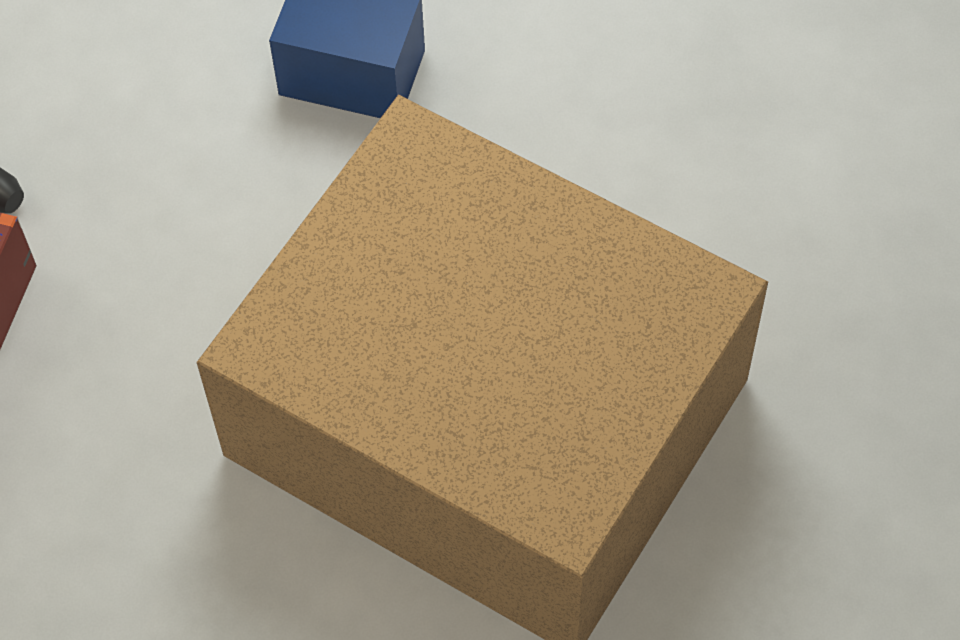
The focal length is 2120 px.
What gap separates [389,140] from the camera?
87.3 cm

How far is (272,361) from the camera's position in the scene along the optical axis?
0.825m

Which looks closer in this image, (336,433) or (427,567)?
(336,433)

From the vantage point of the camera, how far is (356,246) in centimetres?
84.9

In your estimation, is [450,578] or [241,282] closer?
[450,578]

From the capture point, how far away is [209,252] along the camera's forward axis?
95.1 cm

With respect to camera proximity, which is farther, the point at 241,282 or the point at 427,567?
the point at 241,282

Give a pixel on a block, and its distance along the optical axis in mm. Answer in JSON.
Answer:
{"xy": [348, 52], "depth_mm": 949}

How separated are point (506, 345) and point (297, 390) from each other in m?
0.083

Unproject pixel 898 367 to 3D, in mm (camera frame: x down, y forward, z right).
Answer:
(21, 919, 181)

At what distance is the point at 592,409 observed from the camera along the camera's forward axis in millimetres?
813

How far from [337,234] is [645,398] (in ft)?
0.465

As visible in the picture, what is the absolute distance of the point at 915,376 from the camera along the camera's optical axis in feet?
3.007

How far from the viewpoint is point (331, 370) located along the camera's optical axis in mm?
823

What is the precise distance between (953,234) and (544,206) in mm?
208

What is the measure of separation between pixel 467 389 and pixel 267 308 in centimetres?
8.7

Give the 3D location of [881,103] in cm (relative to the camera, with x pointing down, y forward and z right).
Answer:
(-10.0, 98.4, 18.6)

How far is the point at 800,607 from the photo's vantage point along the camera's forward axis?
867 millimetres
